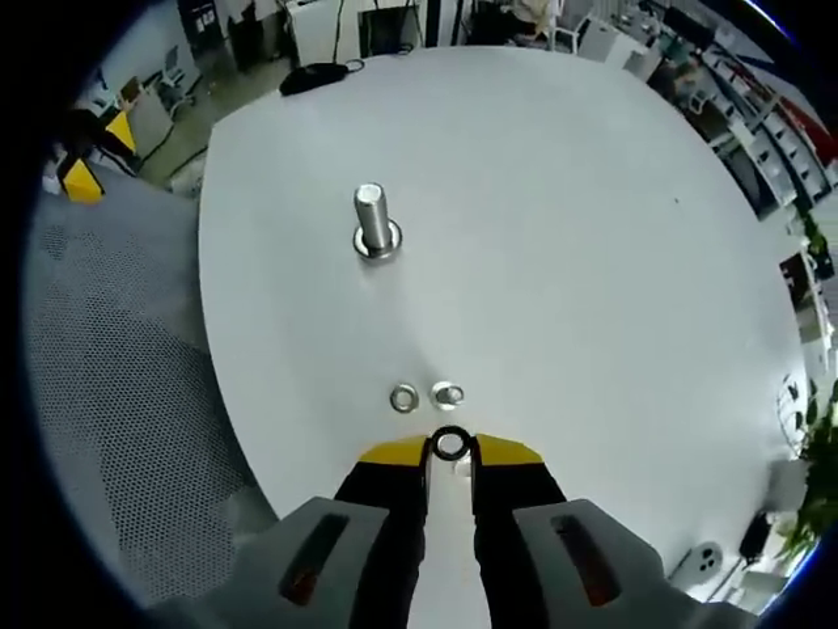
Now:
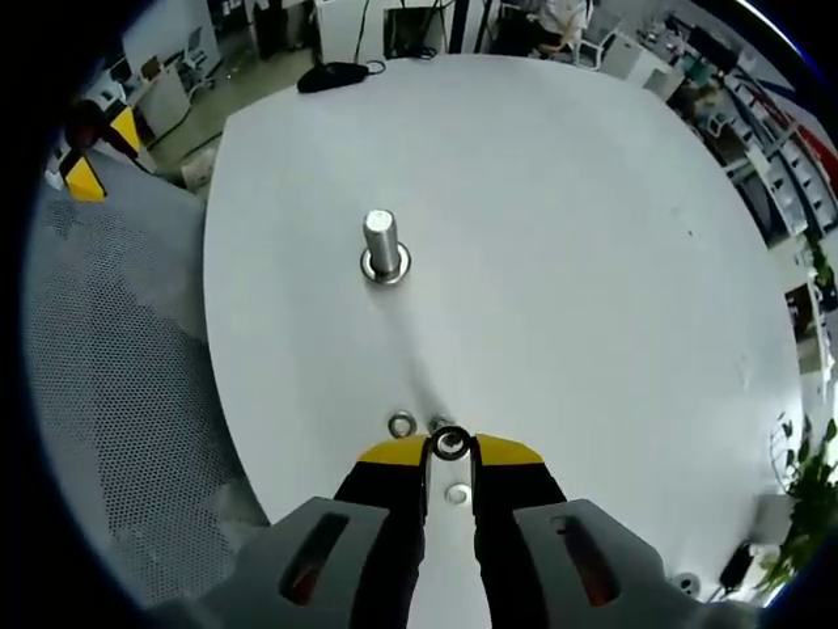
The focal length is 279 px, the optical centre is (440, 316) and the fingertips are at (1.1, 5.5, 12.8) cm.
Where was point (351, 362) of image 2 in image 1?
[348, 339]
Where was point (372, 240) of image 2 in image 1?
[363, 213]
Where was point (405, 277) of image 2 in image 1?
[397, 252]
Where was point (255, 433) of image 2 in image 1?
[258, 425]
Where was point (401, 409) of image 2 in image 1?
[402, 382]
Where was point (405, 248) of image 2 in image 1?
[395, 224]
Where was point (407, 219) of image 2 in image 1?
[398, 202]
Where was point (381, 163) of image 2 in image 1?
[367, 150]
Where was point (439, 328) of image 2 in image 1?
[433, 299]
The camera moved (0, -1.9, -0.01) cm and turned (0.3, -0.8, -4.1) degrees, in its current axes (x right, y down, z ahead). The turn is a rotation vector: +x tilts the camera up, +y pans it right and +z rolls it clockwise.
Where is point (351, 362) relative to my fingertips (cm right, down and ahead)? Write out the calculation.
Match in image 1: (348, 339)
Lens distortion: small
Corrected for the turn = (348, 339) rotated by (-0.3, 0.8, 4.1) degrees = (351, 334)
Disparity in y = 334 - 362 = -28 px
Pixels from centre = 334 - 316 = 18 px
Depth = (focal length · move down - pixels from centre · move ahead) / disparity = (279 · (-1.9) - 18 · (-0.01)) / (-28) = (-530.1 - (-0.18)) / (-28) = -529.92 / (-28) = 18.9 cm
Right of the camera ≈ -6.3 cm
Down from the camera ≈ 3.3 cm
Offset = (right, down, depth) - fingertips = (-6.3, 3.3, 18.9) - (1.1, 5.5, 12.8) = (-7.4, -2.2, 6.1) cm
Between the fingers? no
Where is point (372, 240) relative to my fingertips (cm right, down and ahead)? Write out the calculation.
Match in image 1: (363, 213)
Lens distortion: too large to triangulate
Estimated depth ≈ 15.0 cm
Right of the camera ≈ -3.8 cm
Down from the camera ≈ -4.3 cm
Offset = (right, down, depth) - fingertips = (-3.8, -4.3, 15.0) - (1.1, 5.5, 12.8) = (-4.9, -9.8, 2.2) cm
Between the fingers? no
